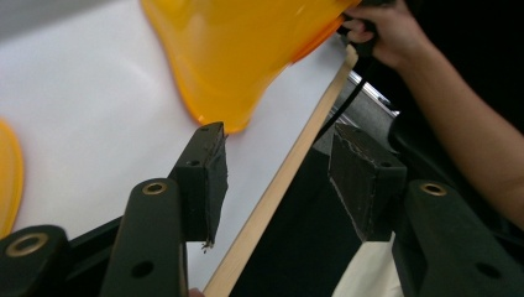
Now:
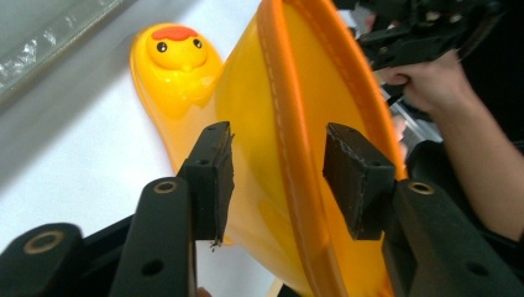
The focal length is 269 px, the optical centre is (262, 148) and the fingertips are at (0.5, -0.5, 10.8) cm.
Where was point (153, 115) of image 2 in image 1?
[154, 17]
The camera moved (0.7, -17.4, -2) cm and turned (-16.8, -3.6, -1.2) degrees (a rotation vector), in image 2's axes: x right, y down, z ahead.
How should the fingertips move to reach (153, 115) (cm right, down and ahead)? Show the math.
Same point in image 1: (154, 17)
Lens distortion: small
Corrected for the turn = (154, 17) rotated by (16.8, 3.6, 1.2) degrees = (156, -98)
Shift in y = -98 − 115 = -213 px
Pixels from centre = -98 − 148 = -246 px
Depth = (focal length × move down − pixels from centre × move ahead) ÷ shift = (269 × (-17.4) − (-246) × (-2)) ÷ (-213) = (-4680.6 − 492) ÷ (-213) = -5172.6 ÷ (-213) = 24.3 cm
Right of the camera = (x − centre x) × depth ÷ focal length = (153 − 262) × 24.3 ÷ 269 = -9.8 cm
Down from the camera = (y − centre y) × depth ÷ focal length = (115 − 148) × 24.3 ÷ 269 = -3.0 cm
From the fingertips = (right, down, depth) − fingertips = (-9.8, -3.0, 24.3) − (0.5, -0.5, 10.8) = (-10.3, -2.5, 13.5) cm
Between the fingers? no
